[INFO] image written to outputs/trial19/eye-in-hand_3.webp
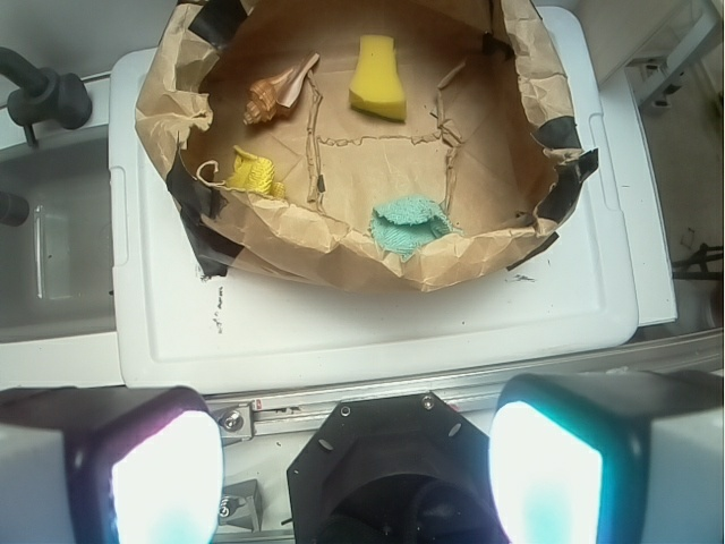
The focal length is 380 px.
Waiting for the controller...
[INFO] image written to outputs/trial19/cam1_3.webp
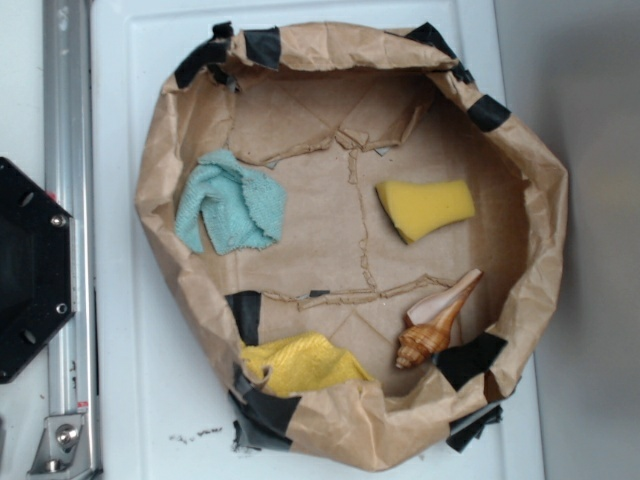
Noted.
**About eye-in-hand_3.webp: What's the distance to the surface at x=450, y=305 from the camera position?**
About 0.302 meters from the camera.

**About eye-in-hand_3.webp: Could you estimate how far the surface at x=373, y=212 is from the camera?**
0.292 meters.

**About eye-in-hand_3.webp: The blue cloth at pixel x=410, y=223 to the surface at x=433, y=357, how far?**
Somewhere around 0.108 meters.

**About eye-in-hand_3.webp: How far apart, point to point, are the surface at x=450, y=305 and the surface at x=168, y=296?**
About 0.232 meters apart.

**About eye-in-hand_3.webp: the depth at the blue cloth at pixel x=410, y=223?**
0.283 meters, roughly.

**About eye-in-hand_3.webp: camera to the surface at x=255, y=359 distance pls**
I'd say 0.300 meters.

